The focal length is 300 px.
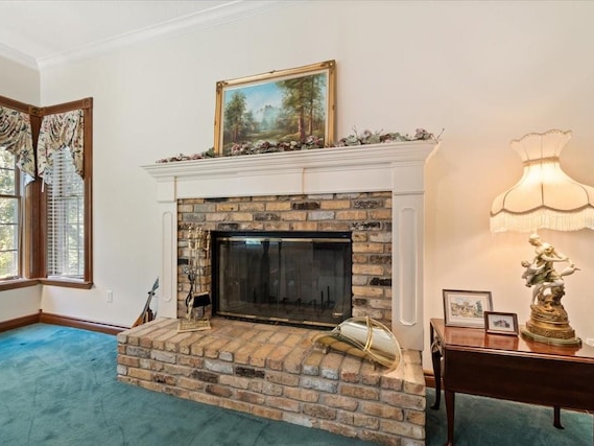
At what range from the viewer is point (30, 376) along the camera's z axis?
2.28 m

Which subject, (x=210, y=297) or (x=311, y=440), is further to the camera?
(x=210, y=297)

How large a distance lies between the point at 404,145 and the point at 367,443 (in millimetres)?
1706

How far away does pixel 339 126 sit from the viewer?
235 centimetres

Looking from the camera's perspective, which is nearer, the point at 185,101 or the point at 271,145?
the point at 271,145

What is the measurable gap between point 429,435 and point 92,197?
362cm

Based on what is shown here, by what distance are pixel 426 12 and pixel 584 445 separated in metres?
2.80

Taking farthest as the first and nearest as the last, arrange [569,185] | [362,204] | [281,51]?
[281,51] > [362,204] > [569,185]

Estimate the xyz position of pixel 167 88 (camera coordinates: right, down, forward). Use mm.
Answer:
(-1244, -1298, 2923)

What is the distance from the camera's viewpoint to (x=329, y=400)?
168cm

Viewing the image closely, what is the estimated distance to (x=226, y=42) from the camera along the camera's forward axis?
2707 millimetres

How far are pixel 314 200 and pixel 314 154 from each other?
1.11 feet

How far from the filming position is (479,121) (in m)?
2.02

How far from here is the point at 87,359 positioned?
2544 mm

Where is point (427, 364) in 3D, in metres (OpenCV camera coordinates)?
(0.96, 1.03, 2.17)

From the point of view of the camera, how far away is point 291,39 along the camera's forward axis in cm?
249

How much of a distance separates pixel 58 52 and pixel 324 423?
438cm

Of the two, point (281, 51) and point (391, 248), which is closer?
point (391, 248)

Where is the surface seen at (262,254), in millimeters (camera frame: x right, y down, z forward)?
(-281, 259, 2486)

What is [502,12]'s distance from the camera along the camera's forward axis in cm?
198

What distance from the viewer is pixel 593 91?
1818 millimetres

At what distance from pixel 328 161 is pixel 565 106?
1.54 metres

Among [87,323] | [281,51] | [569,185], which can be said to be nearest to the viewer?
[569,185]
